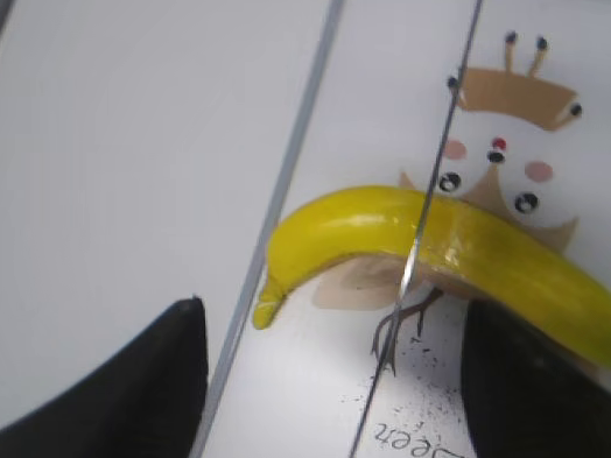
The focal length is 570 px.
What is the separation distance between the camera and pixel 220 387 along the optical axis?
1.009 feet

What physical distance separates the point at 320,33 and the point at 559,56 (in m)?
0.129

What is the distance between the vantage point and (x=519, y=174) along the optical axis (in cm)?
28.5

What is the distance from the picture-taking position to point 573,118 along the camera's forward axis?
28.3cm

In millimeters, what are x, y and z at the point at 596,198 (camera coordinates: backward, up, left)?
(-276, 15, -142)

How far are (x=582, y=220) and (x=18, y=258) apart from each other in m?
0.314

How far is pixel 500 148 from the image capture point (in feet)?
0.944

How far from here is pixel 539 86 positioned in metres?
0.288

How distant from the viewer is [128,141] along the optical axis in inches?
13.47

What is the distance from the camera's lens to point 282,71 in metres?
0.324

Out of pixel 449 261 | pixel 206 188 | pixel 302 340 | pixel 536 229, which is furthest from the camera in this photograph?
pixel 206 188

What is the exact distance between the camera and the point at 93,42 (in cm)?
35.5

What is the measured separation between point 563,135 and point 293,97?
0.144 m

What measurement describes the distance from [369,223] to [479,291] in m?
0.060

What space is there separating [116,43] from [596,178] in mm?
284

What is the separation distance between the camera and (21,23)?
14.51 inches

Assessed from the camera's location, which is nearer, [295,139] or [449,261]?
[449,261]

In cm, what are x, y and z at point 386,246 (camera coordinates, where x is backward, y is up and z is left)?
(-26.6, -0.8, -3.8)

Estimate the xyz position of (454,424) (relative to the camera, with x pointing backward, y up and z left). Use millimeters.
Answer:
(-279, -93, -71)

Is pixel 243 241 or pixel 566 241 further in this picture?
pixel 243 241

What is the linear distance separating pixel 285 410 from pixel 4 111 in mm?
252

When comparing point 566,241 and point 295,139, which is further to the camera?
point 295,139

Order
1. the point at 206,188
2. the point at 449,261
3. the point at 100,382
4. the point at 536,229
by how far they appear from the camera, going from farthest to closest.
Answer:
the point at 206,188 → the point at 536,229 → the point at 449,261 → the point at 100,382
